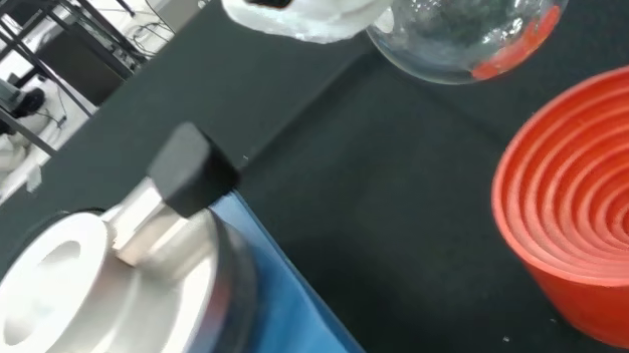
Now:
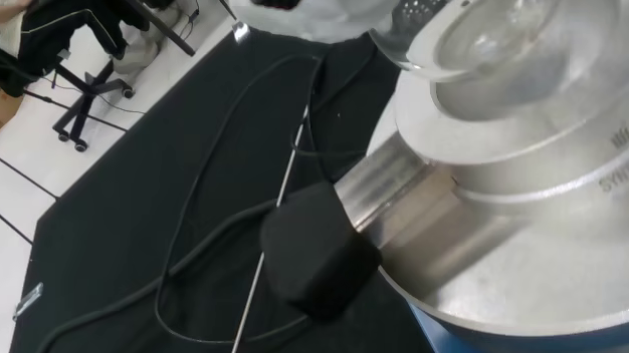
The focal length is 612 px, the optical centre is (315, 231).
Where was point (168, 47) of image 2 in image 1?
[35, 151]
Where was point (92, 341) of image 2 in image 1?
out of view
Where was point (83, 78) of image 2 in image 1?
out of view
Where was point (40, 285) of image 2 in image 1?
out of view
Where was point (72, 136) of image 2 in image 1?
out of view
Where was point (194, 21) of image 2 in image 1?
[62, 126]
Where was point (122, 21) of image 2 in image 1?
out of view
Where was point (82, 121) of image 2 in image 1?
out of view
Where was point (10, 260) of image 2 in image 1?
out of view
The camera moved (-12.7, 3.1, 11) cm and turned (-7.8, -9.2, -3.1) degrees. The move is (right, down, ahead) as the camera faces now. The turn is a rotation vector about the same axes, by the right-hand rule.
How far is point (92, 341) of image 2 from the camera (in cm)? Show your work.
In image 1: out of view, so can't triangulate
Estimated depth ≈ 47.4 cm
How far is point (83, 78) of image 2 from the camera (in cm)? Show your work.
In image 1: out of view, so can't triangulate
Estimated depth ≈ 331.1 cm
